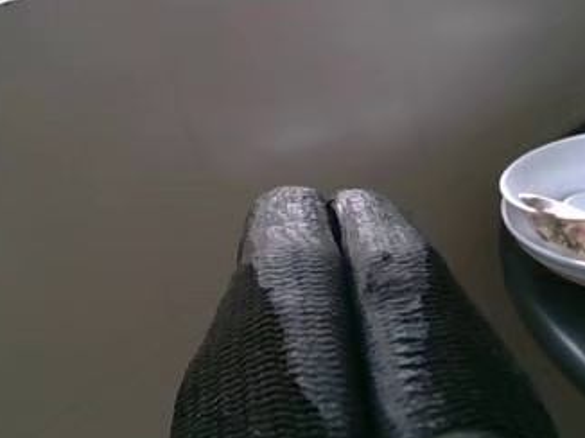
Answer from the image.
depth of pixel [235, 332]	6.9 centimetres
depth of pixel [103, 144]	41.0 centimetres
depth of pixel [363, 51]	51.5 centimetres
depth of pixel [537, 297]	45.0 centimetres
depth of pixel [427, 383]	6.3 centimetres
depth of pixel [248, 49]	45.6 centimetres
pixel [361, 101] camera range	52.2 centimetres
pixel [103, 144] → pixel [361, 101] length	19.7 centimetres
